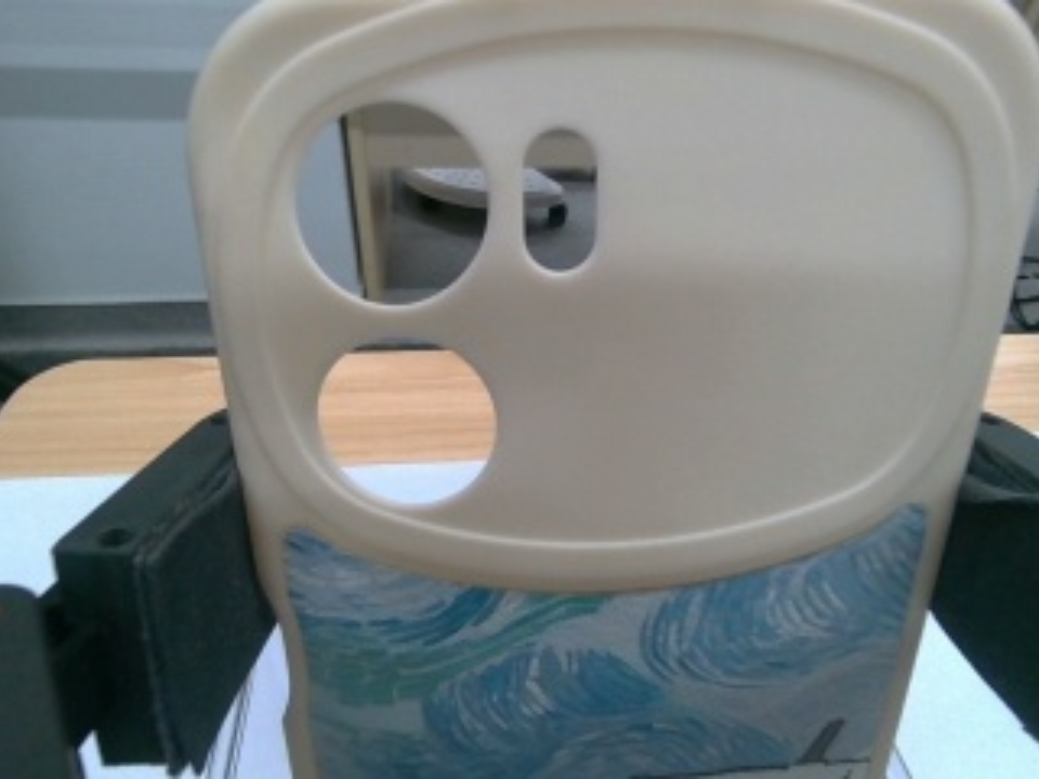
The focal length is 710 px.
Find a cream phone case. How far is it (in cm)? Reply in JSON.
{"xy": [612, 374], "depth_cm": 6.9}
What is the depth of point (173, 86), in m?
1.100
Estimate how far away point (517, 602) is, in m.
0.076
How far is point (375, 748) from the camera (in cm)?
8.2
